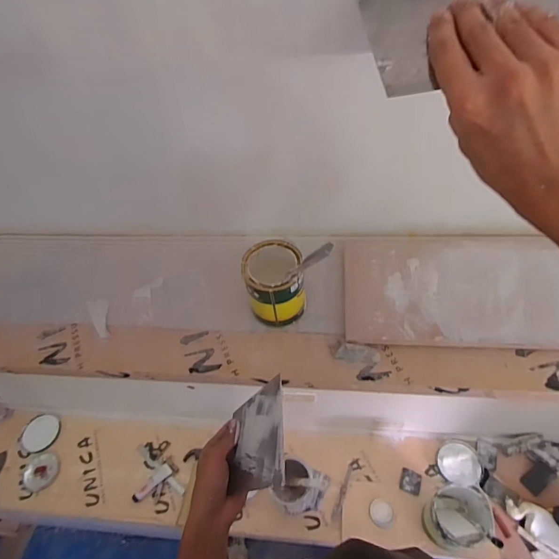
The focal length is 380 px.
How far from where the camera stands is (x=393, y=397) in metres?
1.648

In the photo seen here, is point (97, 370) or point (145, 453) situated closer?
point (97, 370)

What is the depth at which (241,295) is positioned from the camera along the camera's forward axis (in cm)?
78.4

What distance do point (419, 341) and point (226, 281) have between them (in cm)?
39.9

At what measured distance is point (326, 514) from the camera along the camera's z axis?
58.46 inches

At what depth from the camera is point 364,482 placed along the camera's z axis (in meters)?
1.523

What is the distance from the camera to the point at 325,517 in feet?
4.844

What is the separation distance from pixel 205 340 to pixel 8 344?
0.402 meters

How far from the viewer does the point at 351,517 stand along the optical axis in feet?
4.731

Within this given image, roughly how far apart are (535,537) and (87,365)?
64.66 inches

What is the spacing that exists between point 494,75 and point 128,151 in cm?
75.8

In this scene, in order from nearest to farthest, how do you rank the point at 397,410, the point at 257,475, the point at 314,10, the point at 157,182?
the point at 314,10, the point at 257,475, the point at 157,182, the point at 397,410

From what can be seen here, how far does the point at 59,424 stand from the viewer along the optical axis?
1768 millimetres

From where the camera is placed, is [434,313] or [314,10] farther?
[434,313]

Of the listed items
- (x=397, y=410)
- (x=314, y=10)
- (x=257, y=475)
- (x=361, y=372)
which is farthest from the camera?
(x=397, y=410)

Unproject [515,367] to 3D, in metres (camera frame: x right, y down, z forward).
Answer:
(0.399, 0.150, 0.638)

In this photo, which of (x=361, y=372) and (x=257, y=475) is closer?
(x=257, y=475)

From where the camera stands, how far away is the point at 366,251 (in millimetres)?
771

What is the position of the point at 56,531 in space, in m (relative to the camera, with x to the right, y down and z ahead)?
(-1.313, 1.484, 2.187)

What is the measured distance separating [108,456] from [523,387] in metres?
1.679

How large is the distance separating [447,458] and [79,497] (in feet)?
5.025

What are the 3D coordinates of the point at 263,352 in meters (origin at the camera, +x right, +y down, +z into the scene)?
(-0.030, 0.136, 0.697)

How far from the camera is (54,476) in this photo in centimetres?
160.5
